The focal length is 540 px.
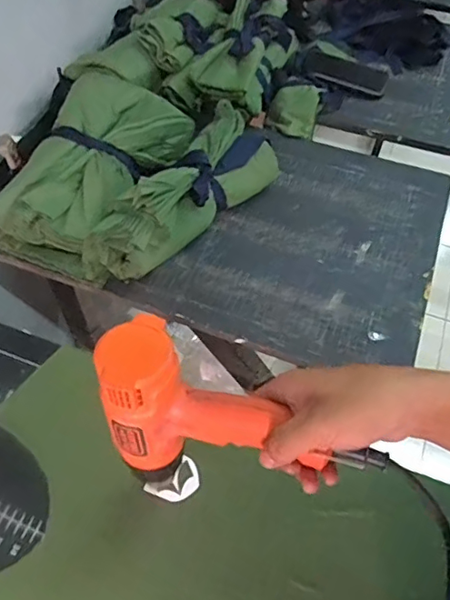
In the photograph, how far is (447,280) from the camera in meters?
1.652

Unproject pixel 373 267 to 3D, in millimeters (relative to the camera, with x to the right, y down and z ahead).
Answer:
(201, -44, 742)

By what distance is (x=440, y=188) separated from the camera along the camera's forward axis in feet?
2.695

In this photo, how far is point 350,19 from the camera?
1050 mm

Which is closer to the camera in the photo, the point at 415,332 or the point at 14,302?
the point at 415,332

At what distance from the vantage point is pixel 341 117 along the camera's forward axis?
3.012 ft

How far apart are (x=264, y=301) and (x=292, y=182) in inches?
8.80

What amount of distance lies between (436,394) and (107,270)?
45.0cm

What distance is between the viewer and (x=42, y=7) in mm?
874

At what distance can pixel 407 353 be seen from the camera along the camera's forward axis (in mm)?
670

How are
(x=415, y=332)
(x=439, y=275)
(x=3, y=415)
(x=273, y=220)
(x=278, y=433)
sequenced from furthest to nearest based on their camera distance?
(x=439, y=275), (x=273, y=220), (x=415, y=332), (x=3, y=415), (x=278, y=433)

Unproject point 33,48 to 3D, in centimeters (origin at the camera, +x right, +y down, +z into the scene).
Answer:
(-32.5, -42.6, 88.8)

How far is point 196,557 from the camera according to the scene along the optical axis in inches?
21.50

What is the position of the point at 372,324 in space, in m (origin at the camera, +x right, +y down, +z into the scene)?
(0.183, 0.029, 0.682)

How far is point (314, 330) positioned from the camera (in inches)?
26.88

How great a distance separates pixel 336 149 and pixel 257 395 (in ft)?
1.887

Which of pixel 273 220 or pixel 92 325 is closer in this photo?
pixel 273 220

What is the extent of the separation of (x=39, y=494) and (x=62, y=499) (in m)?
0.026

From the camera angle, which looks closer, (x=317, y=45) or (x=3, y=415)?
(x=3, y=415)

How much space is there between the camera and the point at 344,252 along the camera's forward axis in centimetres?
75.0

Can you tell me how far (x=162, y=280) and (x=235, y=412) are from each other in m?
0.336

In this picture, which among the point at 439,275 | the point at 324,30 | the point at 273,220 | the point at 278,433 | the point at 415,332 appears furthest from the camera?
the point at 439,275

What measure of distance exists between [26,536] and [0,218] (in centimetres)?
38.9
